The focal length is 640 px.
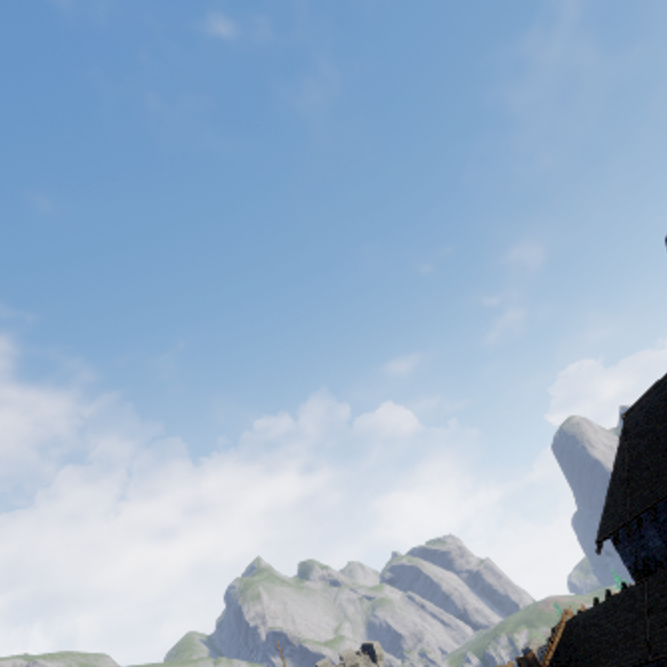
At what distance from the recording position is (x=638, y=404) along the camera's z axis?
32737 millimetres

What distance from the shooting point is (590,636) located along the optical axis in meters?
31.7

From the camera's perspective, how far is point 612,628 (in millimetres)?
29783

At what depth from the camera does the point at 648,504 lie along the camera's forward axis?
94.3 ft
